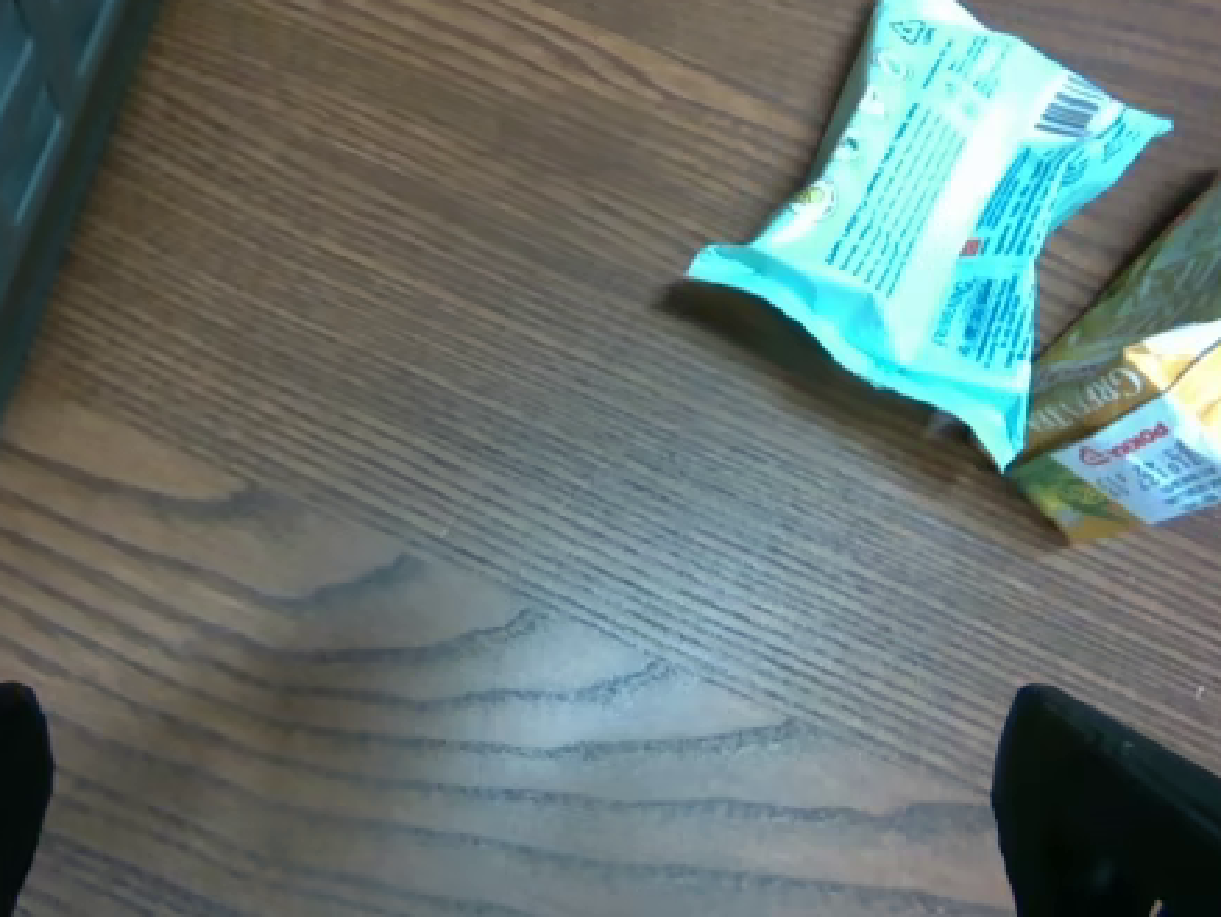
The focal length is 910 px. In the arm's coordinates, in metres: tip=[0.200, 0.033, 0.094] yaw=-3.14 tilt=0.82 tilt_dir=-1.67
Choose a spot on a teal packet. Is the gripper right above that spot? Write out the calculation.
Teal packet: at (979, 146)
Spot straight below the gripper: (448, 745)
Offset right in the picture ≈ 0.127 m
Offset up in the picture ≈ 0.144 m
Picture right, in the arm's axes = (cos(yaw), sin(yaw)) = (cos(-3.14), sin(-3.14)) = (-1.000, -0.002)
Picture up, in the arm's axes = (-sin(yaw), cos(yaw)) = (0.002, -1.000)
Move = offset right × picture right + offset up × picture up = 0.127 × (-1.000, -0.002) + 0.144 × (0.002, -1.000) = (-0.127, -0.144) m
New position = tip + move = (0.200, 0.033) + (-0.127, -0.144) = (0.073, -0.111) m
Distance to move = √((-0.127)² + (-0.144)²) = 0.192 m
Lined up (within 0.02 m)? 0.192 ≥ 0.02, so no
